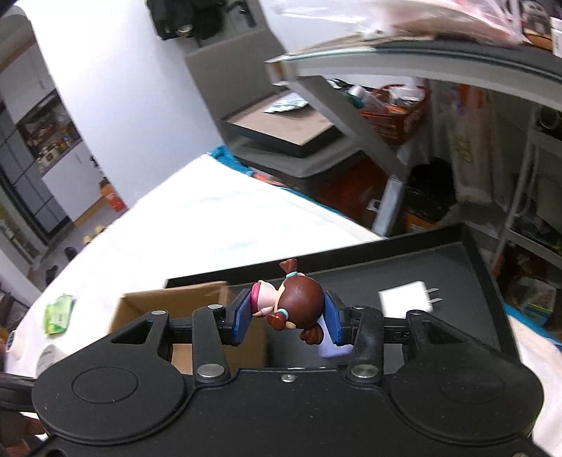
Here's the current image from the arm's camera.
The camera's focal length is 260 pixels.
Tell me the distance between the camera and the spot at pixel (251, 68).
31.6 in
Of the brown-haired doll and the spot at pixel (381, 181), which one is farther from the camera?
the spot at pixel (381, 181)
Which one is closer up, the spot at pixel (137, 176) or the spot at pixel (188, 310)?
the spot at pixel (188, 310)
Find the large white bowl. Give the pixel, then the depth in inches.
no large white bowl in this image
